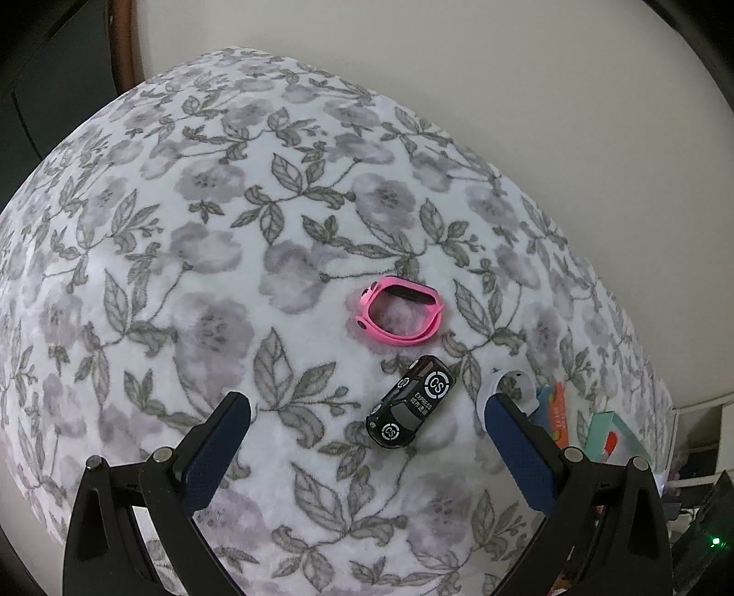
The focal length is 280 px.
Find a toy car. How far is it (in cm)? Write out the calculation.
Location: (411, 401)
Opposite edges: (377, 443), (444, 364)
Size in the image = √((444 - 377)² + (443 - 364)²) = 104 px
Actual size ≈ 6.9 cm
Depth = focal length · actual size / size in the image = 280 · 6.9 / 104 = 18.6 cm
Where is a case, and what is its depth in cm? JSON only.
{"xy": [555, 411], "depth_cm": 20.7}
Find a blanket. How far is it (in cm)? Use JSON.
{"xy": [184, 275], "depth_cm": 18.2}
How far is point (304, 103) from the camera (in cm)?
28.0
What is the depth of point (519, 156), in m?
0.308
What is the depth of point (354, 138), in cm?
27.4
